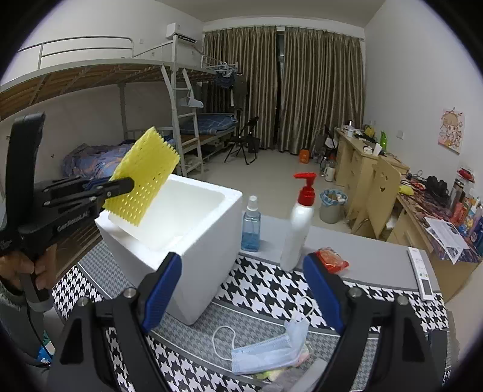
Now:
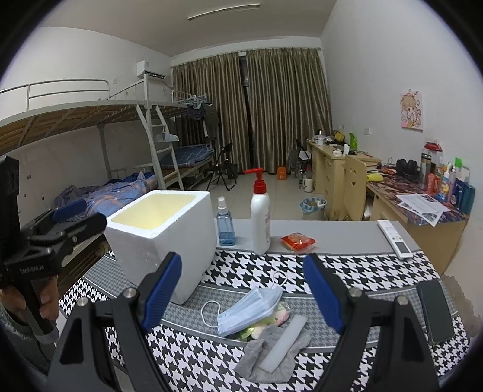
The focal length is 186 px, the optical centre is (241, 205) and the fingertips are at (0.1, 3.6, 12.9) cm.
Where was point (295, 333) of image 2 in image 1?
[313, 379]
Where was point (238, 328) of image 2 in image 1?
[256, 371]
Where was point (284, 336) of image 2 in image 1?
[302, 380]
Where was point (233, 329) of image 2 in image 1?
[250, 371]
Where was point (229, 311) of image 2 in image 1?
[247, 349]
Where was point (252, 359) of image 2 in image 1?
out of view
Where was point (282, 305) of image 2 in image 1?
[306, 346]
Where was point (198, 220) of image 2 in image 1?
[224, 228]
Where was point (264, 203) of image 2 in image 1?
[308, 218]
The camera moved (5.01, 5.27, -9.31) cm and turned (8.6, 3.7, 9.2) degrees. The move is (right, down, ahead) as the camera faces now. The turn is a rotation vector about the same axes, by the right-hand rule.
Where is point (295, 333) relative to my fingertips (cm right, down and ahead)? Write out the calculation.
In image 1: (313, 379)
Lens distortion: too large to triangulate
Estimated depth ≈ 21.8 cm
Right of the camera ≈ 7.9 cm
Down from the camera ≈ 19.0 cm
Offset = (right, down, depth) - fingertips = (7.9, 19.0, 21.8) - (0.1, 3.6, 12.9) = (7.8, 15.4, 8.9) cm
Between the fingers? no
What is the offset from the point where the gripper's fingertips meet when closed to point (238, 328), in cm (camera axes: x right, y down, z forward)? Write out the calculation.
In image 1: (256, 371)
Lens distortion: too large to triangulate
Estimated depth ≈ 22.8 cm
Right of the camera ≈ -0.4 cm
Down from the camera ≈ 18.1 cm
Offset = (right, down, depth) - fingertips = (-0.4, 18.1, 22.8) - (0.1, 3.6, 12.9) = (-0.5, 14.5, 9.9) cm
Between the fingers? no
